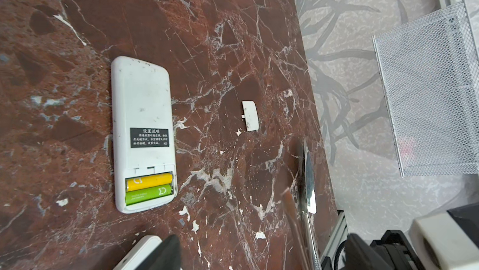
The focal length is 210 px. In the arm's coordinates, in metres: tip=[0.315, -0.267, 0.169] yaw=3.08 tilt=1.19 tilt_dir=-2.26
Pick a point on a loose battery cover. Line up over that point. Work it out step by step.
Loose battery cover: pixel (250, 115)
Going straight down, the gripper lands at: (102, 234)
Error right in the picture ≈ 0.181 m
Error up in the picture ≈ 0.162 m
Picture right, in the arm's axes = (cos(yaw), sin(yaw)) = (cos(3.08), sin(3.08)) = (-0.998, 0.062)
Picture up, in the arm's axes = (-sin(yaw), cos(yaw)) = (-0.062, -0.998)
Move = error right · picture right + error up · picture up = 0.181 · (-0.998, 0.062) + 0.162 · (-0.062, -0.998) = (-0.191, -0.150) m
Target = tip + move = (0.315, -0.267) + (-0.191, -0.150) = (0.124, -0.417) m
Distance to move = √((-0.191)² + (-0.150)²) = 0.243 m
Lined up before the move (within 0.02 m)? 0.243 ≥ 0.02, so no
